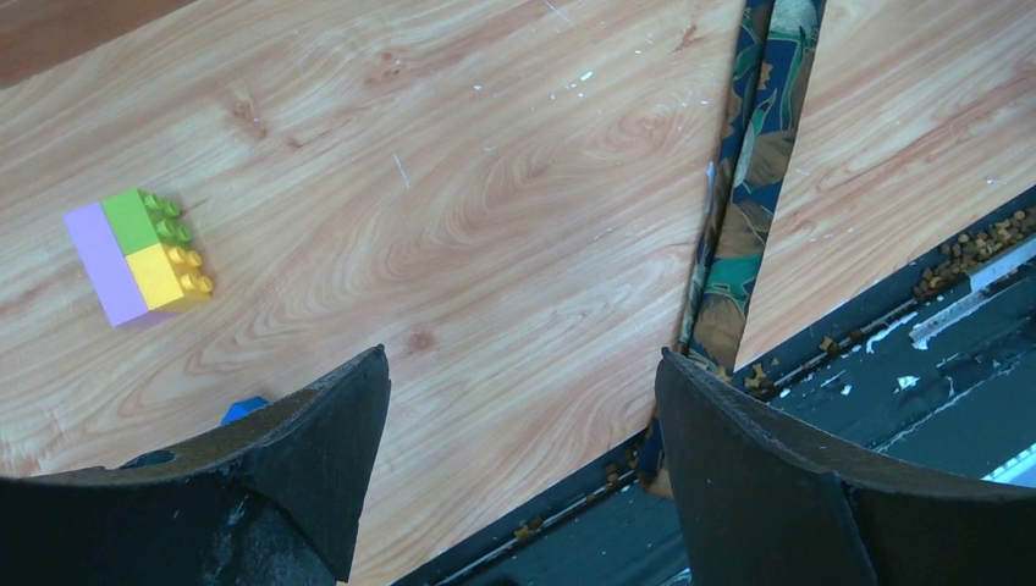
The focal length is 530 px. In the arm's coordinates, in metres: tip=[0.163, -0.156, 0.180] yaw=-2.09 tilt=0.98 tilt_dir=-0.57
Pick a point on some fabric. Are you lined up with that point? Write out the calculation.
Fabric: pixel (778, 36)
Spot straight below the gripper: (499, 351)
Offset right in the image: about 0.174 m
Offset up in the image: about 0.204 m
Image right, in the arm's axes = (cos(yaw), sin(yaw)) = (cos(-2.09), sin(-2.09)) = (-0.496, -0.868)
Image up, in the arm's axes = (-sin(yaw), cos(yaw)) = (0.868, -0.496)
Move = offset right * image right + offset up * image up = 0.174 * (-0.496, -0.868) + 0.204 * (0.868, -0.496) = (0.091, -0.252) m
Goal = tip + move = (0.163, -0.156) + (0.091, -0.252) = (0.254, -0.408) m
Length of the move = sqrt(0.091^2 + (-0.252)^2) = 0.268 m
Lined up (within 0.02 m)? 0.268 >= 0.02, so no
